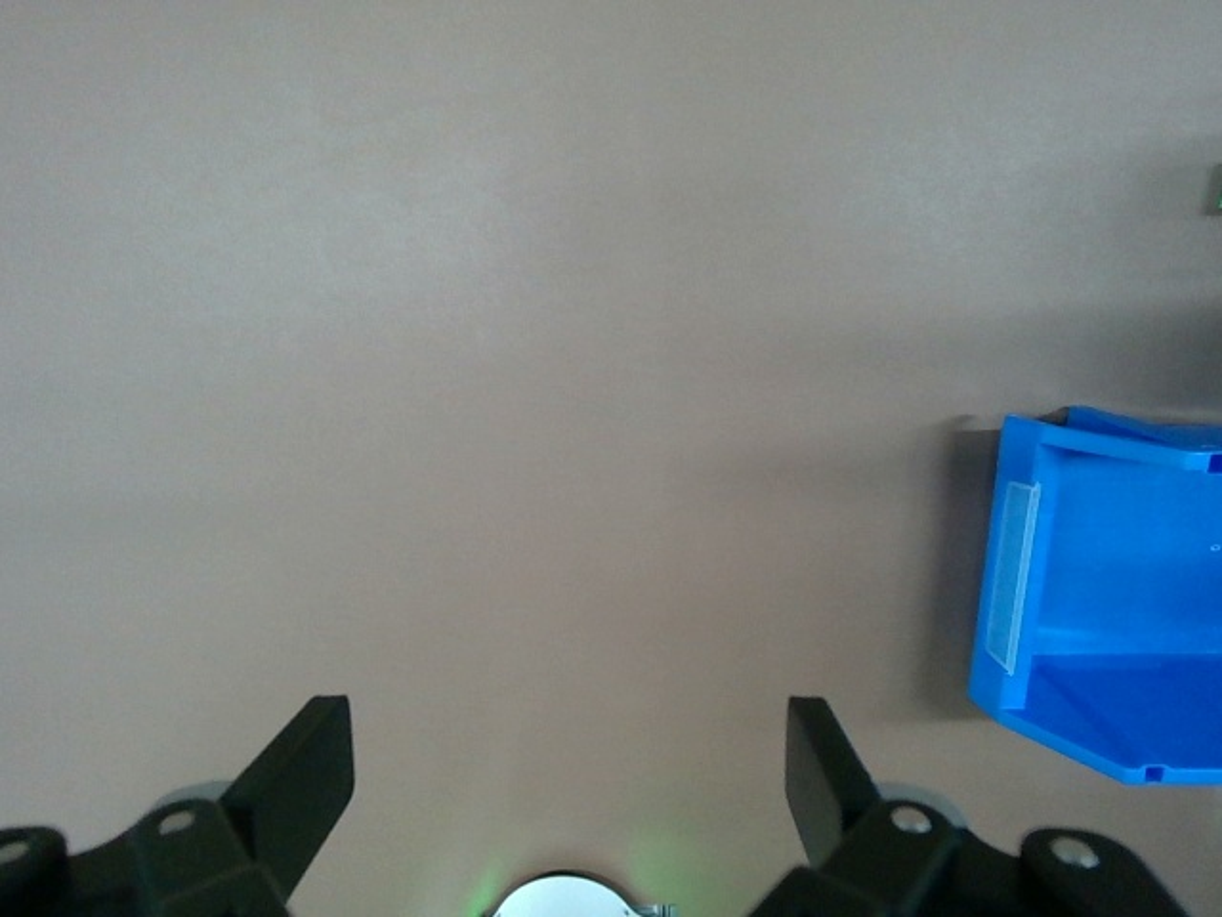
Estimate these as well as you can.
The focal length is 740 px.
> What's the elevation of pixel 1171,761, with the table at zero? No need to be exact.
121 mm
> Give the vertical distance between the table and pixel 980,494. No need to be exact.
0 mm
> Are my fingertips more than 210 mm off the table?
yes
